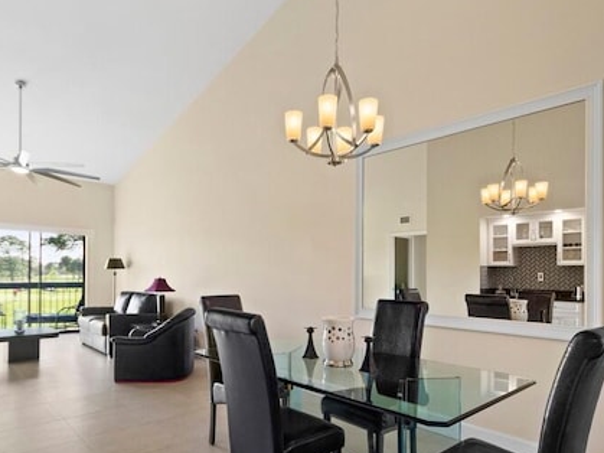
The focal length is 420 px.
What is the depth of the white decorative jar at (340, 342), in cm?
258.4
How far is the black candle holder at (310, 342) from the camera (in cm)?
280.5
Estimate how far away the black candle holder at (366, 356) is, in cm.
269.1
